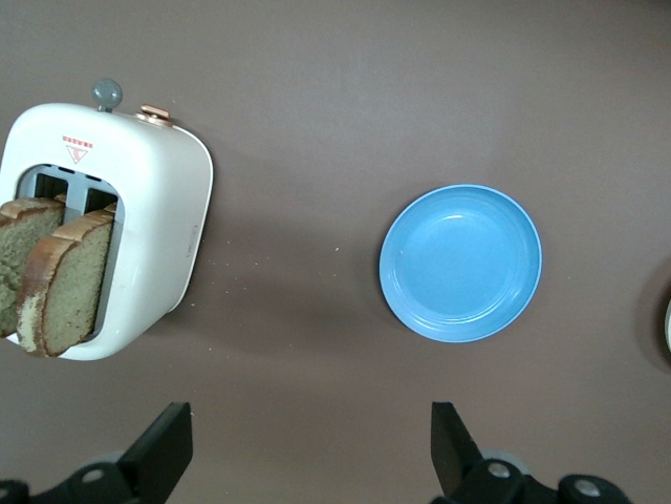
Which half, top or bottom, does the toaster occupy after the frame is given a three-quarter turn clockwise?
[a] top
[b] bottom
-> [b]
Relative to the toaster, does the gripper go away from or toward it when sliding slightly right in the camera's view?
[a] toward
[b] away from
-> [b]
